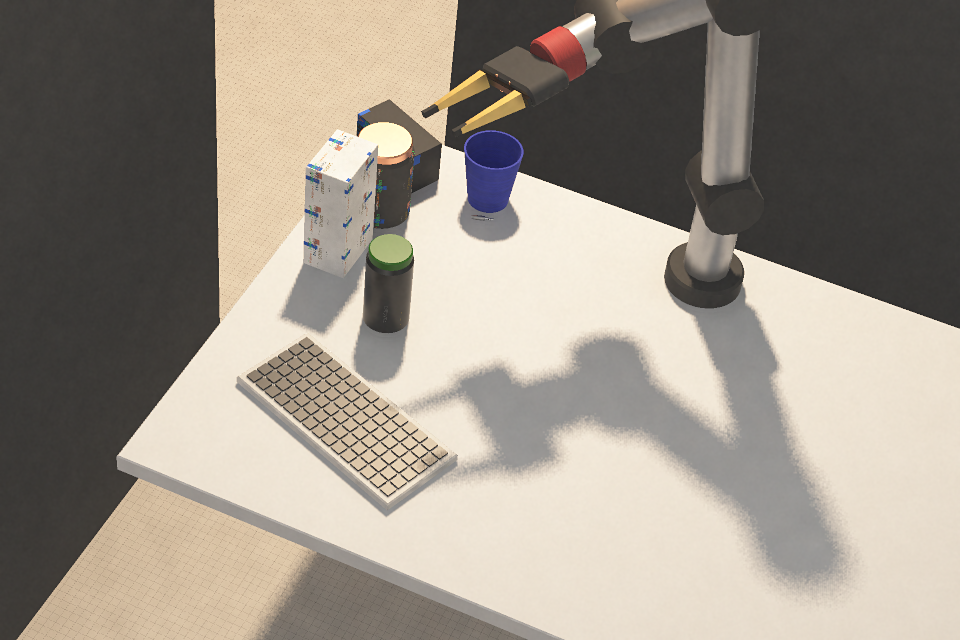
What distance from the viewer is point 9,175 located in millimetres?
2617

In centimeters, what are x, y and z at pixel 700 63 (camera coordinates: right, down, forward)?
(36.2, -42.1, 314.4)

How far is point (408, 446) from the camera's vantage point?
256.3 centimetres

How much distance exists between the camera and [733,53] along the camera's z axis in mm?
2496

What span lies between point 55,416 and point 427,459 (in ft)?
2.537

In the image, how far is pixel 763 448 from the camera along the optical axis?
2637 mm

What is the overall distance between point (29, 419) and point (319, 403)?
58.9 cm

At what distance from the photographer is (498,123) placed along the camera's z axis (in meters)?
3.411

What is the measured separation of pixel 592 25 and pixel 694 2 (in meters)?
0.154

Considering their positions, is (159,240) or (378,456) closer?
(378,456)

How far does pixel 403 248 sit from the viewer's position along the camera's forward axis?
264.9cm

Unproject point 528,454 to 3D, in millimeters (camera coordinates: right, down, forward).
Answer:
(66, 182, 2593)

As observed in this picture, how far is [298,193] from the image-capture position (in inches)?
158.54

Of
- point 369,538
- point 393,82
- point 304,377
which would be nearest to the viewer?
point 369,538

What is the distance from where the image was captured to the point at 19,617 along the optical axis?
3.180m

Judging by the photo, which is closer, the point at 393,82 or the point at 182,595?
the point at 182,595

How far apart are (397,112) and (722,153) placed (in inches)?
22.48
